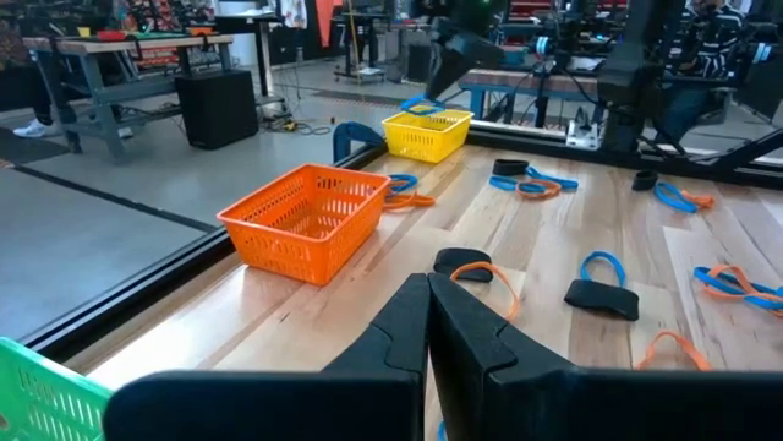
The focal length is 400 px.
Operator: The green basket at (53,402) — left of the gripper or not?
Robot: yes
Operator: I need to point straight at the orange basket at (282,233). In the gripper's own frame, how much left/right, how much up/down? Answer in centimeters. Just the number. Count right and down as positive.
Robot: (-10.3, 6.3)
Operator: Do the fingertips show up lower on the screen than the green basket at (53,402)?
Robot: no
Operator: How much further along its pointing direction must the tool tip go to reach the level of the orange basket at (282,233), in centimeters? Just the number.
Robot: 20.6
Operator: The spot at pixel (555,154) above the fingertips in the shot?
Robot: yes
